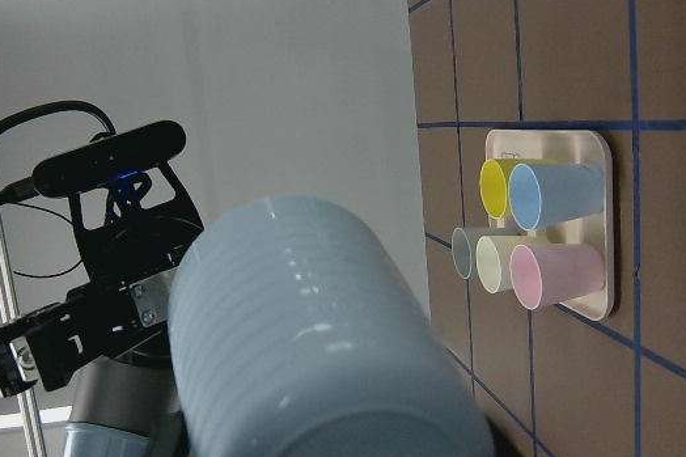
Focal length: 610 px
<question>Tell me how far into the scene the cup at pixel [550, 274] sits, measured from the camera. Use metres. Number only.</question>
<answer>0.676</answer>
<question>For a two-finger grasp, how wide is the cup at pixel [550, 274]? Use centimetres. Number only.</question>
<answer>6.4</answer>
